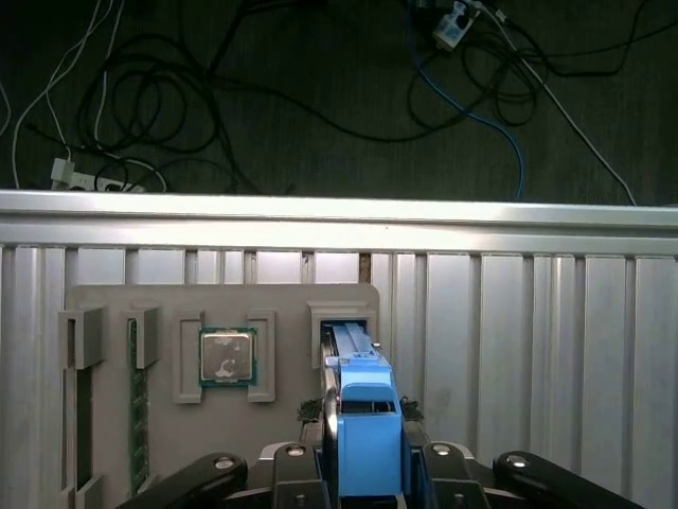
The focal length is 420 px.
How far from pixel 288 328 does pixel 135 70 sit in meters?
1.074

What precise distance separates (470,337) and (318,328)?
0.119m

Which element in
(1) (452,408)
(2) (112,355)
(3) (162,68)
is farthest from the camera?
(3) (162,68)

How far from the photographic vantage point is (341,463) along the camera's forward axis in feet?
0.426

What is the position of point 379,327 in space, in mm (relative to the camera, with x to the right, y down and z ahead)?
(29, 47, 292)

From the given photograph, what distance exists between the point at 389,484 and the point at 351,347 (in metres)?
0.068

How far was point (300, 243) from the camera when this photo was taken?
11.40 inches

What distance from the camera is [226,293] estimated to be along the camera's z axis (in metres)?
0.278

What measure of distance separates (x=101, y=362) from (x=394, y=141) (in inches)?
38.07

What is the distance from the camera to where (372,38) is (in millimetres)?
1103

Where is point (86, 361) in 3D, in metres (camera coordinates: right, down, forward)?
(-0.153, 0.061, 0.251)

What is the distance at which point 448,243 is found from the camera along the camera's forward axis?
0.975 ft

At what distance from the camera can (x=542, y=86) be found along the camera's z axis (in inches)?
44.89

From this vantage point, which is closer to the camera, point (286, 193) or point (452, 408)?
point (452, 408)

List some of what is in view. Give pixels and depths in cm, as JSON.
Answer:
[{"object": "memory stick", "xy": [136, 404], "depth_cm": 25.6}, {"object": "grey fixture", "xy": [159, 301], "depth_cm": 27.4}, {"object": "processor chip", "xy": [228, 356], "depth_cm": 26.6}, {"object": "disk", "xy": [364, 425], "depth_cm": 13.2}]

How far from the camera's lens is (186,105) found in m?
1.077

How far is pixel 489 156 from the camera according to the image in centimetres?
112.9

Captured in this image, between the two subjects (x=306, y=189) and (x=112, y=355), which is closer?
(x=112, y=355)
